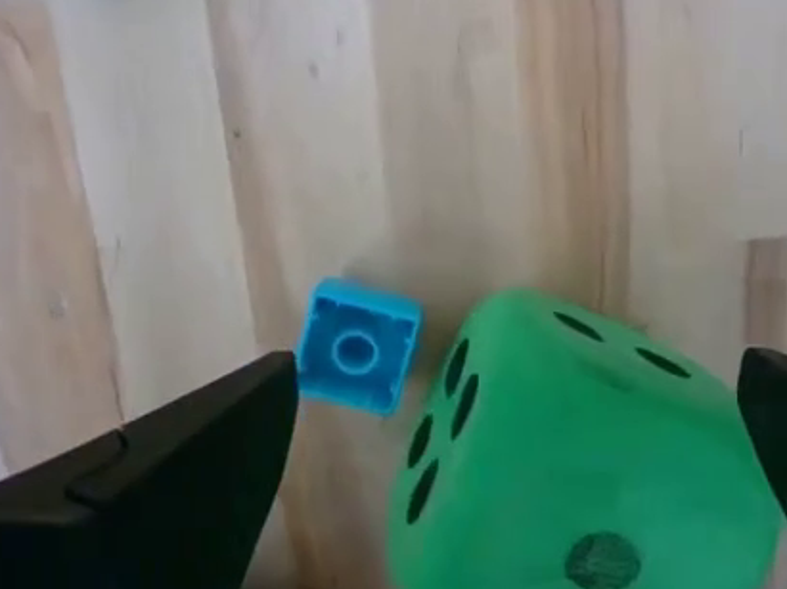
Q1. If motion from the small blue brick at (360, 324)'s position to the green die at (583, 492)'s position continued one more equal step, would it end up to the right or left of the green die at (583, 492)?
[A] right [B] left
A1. A

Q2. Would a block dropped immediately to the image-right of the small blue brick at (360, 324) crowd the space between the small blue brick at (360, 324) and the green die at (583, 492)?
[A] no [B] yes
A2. B

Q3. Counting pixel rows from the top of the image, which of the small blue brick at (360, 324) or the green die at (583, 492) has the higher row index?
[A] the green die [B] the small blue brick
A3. A

